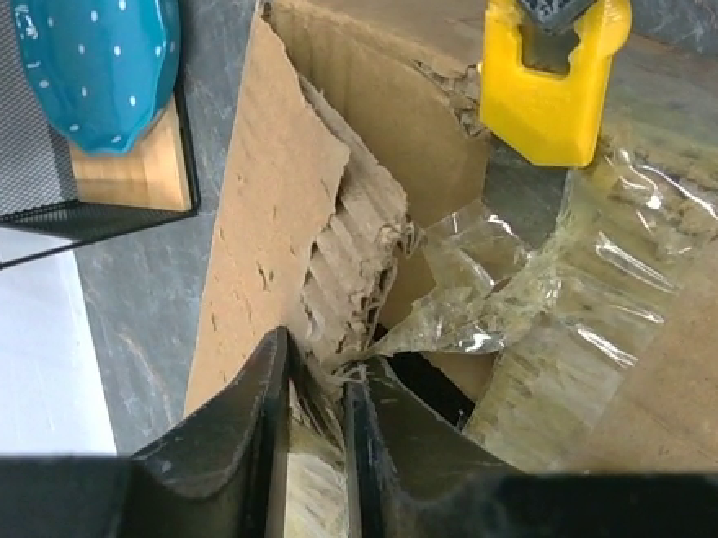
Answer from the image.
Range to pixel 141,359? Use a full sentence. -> Pixel 141,359 sits 61.1 centimetres from the camera.
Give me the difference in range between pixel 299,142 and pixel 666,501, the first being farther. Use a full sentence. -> Measured from the camera, pixel 299,142 sits behind pixel 666,501 by 10.2 centimetres.
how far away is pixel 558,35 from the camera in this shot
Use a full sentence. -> The distance from the camera to pixel 558,35 is 10.8 centimetres.
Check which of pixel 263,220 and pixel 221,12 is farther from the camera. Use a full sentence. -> Given pixel 263,220 and pixel 221,12, the farther one from the lens is pixel 221,12.
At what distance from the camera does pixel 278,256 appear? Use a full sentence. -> The z-distance from the camera to pixel 278,256 is 14.4 centimetres.
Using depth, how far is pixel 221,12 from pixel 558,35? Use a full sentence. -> The straight-line distance between pixel 221,12 and pixel 558,35 is 36.0 centimetres.
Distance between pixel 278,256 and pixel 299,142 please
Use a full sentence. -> Between pixel 278,256 and pixel 299,142, the distance is 2.6 centimetres.
